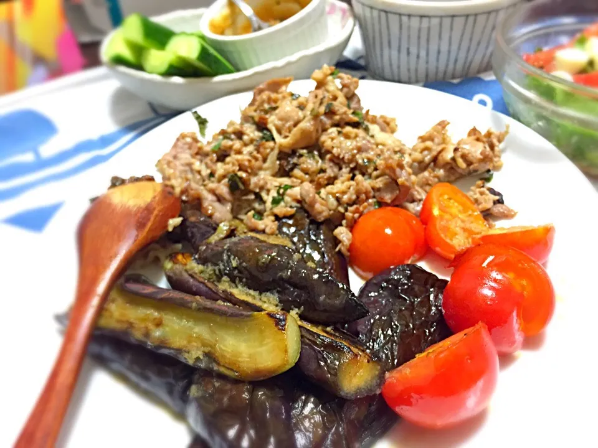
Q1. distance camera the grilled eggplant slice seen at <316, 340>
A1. approximately 186 millimeters

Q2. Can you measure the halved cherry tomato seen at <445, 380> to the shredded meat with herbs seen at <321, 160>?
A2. approximately 127 millimeters

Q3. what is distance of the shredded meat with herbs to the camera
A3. approximately 276 millimeters

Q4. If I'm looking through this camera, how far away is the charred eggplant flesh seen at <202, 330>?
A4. approximately 190 millimeters

